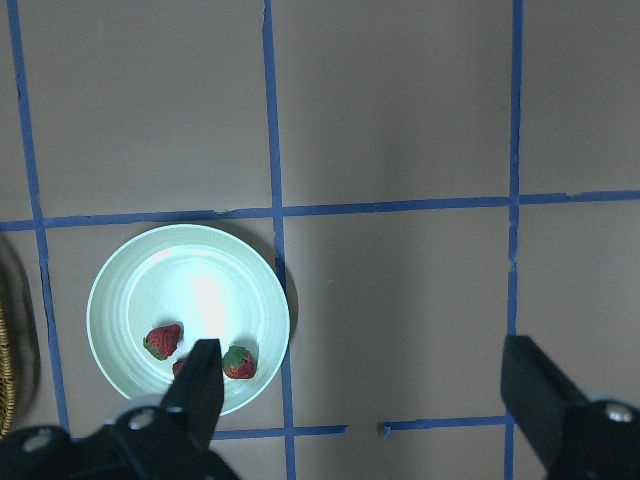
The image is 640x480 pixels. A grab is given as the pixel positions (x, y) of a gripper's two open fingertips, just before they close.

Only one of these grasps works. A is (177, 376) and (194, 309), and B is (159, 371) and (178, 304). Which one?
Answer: B

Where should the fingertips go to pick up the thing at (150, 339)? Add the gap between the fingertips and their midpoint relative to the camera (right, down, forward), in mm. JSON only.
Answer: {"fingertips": [[145, 321], [185, 354]], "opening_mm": 53, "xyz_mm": [-166, 102, 479]}

